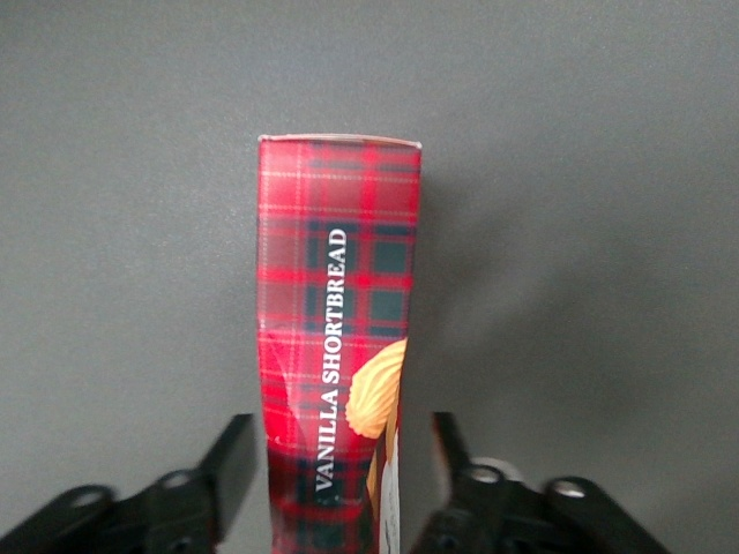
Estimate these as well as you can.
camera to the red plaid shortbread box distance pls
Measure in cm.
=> About 10.5 centimetres from the camera.
